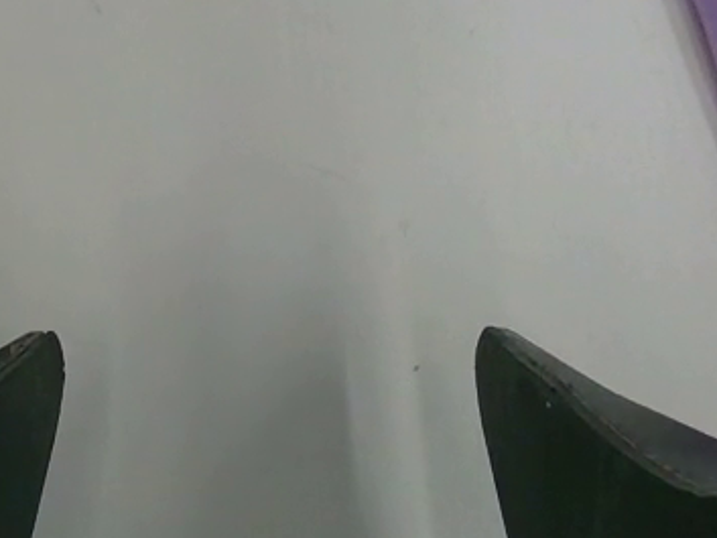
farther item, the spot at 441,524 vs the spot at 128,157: the spot at 128,157
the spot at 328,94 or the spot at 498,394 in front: the spot at 498,394
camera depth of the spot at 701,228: 8.9 inches
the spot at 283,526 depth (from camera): 7.5 inches
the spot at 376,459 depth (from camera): 7.8 inches
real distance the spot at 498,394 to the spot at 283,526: 3.0 inches
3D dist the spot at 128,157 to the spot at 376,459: 4.3 inches
